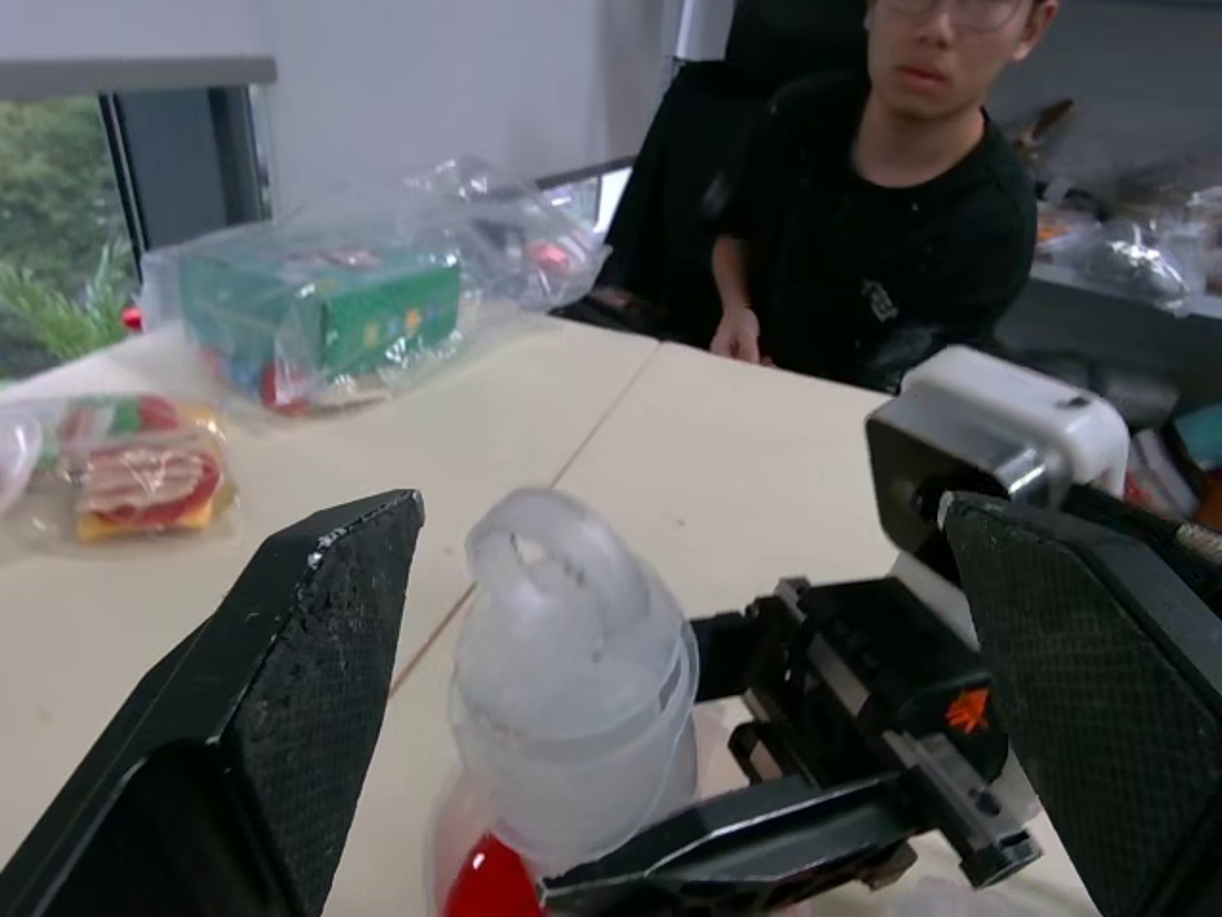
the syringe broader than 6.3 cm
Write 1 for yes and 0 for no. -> 0
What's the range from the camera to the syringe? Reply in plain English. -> The syringe lies at roughly 12.7 cm from the camera.
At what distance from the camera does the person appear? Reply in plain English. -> The photo places the person at a depth of 89.3 cm.
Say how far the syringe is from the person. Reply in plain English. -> As the crow flies, the syringe to the person is 89.7 cm.
